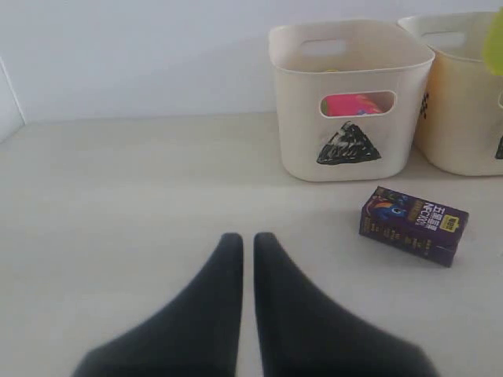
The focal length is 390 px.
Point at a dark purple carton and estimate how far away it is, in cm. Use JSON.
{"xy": [425, 228], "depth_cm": 35.7}
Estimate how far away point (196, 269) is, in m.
0.381
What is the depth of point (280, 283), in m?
0.084
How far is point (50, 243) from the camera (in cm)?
43.1
